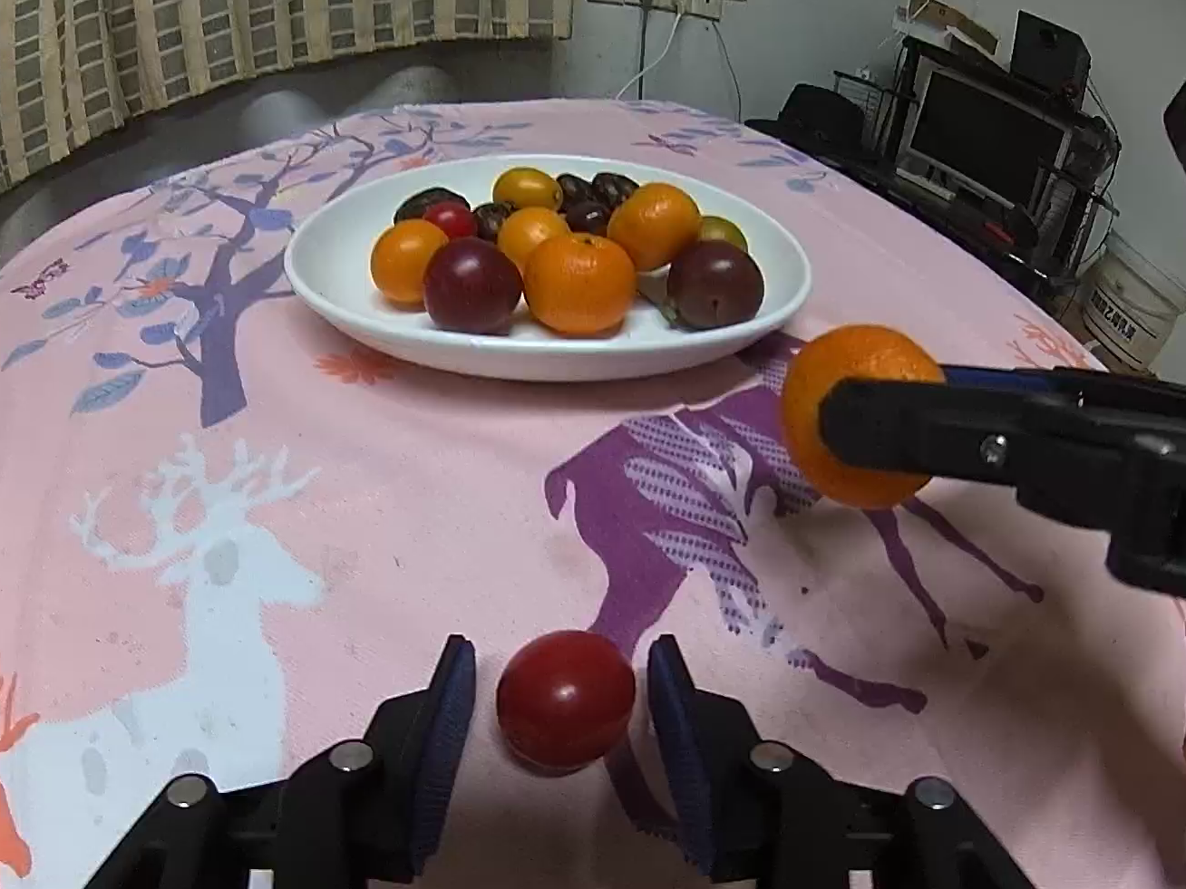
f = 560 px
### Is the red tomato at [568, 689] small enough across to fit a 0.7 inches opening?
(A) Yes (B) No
(B) No

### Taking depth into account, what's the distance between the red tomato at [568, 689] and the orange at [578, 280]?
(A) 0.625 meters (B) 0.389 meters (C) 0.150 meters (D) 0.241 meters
(C) 0.150 meters

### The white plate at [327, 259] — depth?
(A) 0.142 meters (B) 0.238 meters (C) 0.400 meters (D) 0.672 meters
(B) 0.238 meters

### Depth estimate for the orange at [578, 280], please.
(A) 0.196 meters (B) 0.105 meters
(A) 0.196 meters

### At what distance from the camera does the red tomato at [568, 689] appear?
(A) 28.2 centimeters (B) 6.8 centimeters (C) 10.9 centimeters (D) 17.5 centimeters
(C) 10.9 centimeters

